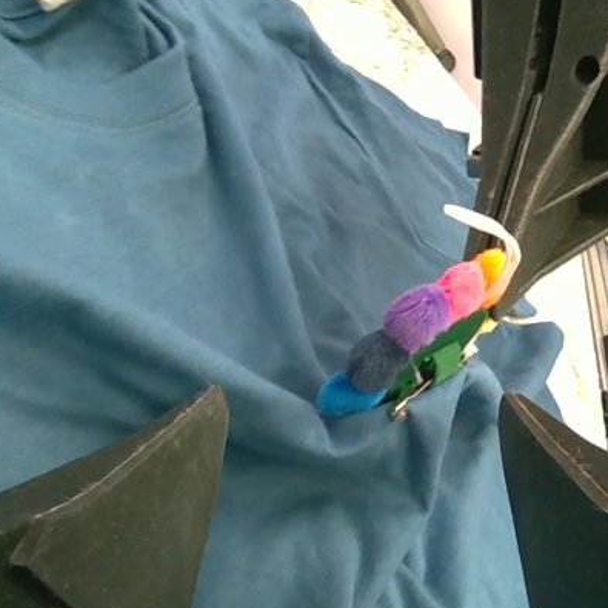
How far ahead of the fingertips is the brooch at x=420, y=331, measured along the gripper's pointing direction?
0.018 metres
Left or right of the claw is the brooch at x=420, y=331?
right
